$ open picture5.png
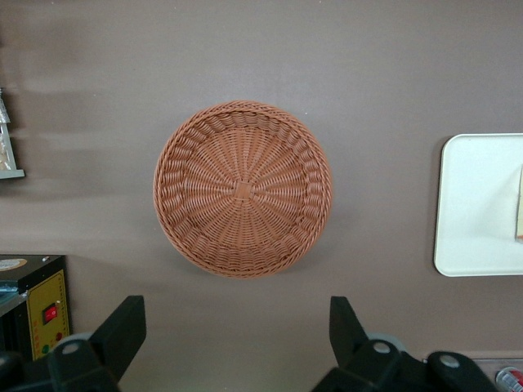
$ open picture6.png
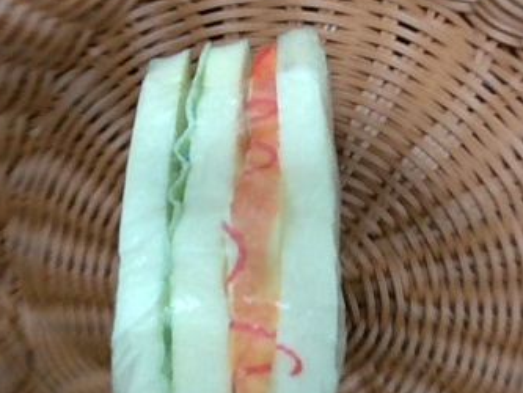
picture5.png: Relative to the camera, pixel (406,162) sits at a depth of 57.1 cm.
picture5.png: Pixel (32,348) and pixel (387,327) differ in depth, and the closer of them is pixel (32,348).
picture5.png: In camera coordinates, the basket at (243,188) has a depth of 56.5 cm.
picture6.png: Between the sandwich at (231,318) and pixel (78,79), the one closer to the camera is the sandwich at (231,318).
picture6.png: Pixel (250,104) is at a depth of 15.0 cm.
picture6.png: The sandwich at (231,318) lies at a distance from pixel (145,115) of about 5.8 cm.
